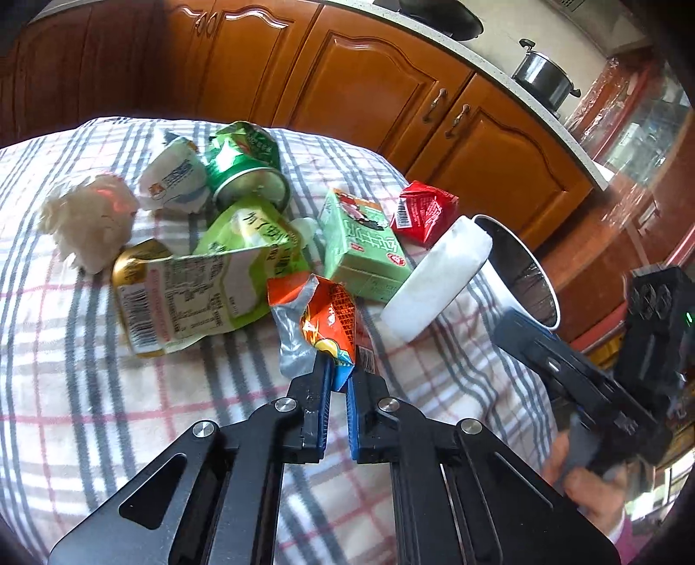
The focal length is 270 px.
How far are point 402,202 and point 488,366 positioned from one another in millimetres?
169

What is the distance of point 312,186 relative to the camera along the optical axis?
9.69 inches

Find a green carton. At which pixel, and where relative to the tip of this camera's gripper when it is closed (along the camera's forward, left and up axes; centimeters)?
[362, 247], offset (3.5, -1.7, 5.8)

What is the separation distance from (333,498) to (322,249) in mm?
165

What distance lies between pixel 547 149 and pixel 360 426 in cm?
77.4

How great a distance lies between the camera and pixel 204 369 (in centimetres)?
11.7

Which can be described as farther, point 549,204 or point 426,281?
point 549,204

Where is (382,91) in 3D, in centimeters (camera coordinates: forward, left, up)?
(56.6, -12.5, 51.1)

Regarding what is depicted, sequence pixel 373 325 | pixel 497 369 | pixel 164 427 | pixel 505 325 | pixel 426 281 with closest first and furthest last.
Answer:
1. pixel 164 427
2. pixel 505 325
3. pixel 426 281
4. pixel 373 325
5. pixel 497 369

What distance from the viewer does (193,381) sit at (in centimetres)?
11.1

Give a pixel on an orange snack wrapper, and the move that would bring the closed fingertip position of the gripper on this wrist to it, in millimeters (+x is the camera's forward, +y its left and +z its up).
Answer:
(323, 319), offset (-21, 5, 21)

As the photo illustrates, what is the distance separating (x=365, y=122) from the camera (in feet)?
2.109

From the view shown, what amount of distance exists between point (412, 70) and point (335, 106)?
243 mm

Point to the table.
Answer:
[108, 412]

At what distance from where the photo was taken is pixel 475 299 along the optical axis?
9.30 inches

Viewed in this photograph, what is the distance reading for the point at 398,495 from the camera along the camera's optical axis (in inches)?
1.85

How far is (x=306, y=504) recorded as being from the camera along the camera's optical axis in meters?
0.096

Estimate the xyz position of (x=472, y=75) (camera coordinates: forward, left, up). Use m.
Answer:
(0.444, -0.337, 0.518)

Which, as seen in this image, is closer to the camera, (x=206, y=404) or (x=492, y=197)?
(x=206, y=404)

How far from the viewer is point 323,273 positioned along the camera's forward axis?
0.612 ft
